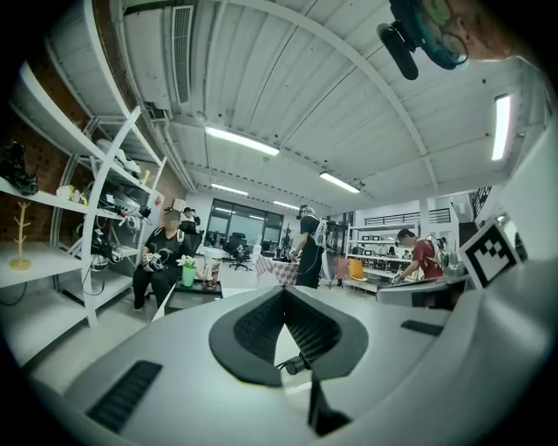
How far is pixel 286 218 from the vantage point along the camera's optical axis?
5.114m

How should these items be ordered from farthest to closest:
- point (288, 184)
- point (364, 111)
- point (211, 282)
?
point (288, 184), point (364, 111), point (211, 282)

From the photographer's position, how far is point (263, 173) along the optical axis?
3558 millimetres

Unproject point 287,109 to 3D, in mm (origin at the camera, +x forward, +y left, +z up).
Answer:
(1543, -93, 1616)

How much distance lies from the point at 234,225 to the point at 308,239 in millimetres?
3535

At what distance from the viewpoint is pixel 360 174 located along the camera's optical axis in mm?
2723

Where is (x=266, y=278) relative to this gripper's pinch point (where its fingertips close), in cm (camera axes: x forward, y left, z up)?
(193.9, 24.5, -87.6)

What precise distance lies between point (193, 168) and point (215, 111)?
7.666 feet

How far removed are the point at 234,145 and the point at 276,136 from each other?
97.3cm

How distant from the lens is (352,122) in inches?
59.58

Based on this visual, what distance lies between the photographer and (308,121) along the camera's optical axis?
169.2cm

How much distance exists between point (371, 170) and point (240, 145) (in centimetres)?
288.4

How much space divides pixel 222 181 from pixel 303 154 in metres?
2.951

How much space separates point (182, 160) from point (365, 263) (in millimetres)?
6592

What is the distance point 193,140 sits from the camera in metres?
2.313

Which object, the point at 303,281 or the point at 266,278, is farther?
the point at 266,278

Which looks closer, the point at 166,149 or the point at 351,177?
the point at 166,149

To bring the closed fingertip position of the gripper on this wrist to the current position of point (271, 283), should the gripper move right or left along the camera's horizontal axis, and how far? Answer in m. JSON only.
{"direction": "left", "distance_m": 0.148}

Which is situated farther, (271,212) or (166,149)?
(271,212)

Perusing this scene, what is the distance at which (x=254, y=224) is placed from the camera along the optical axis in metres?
4.827

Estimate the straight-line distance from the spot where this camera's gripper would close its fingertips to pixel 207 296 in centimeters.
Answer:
59.4

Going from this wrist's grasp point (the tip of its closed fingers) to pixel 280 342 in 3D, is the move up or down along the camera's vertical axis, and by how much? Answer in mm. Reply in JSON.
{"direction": "down", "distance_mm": 318}

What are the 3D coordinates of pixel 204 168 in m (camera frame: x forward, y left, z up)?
(3.468, 2.291, 1.604)

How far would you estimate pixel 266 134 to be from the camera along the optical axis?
2.102 m

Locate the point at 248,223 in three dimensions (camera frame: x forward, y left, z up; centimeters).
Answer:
(476.4, 120.9, -6.0)

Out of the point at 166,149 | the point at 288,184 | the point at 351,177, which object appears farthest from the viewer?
the point at 288,184

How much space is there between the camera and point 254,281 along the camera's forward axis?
3.105 m
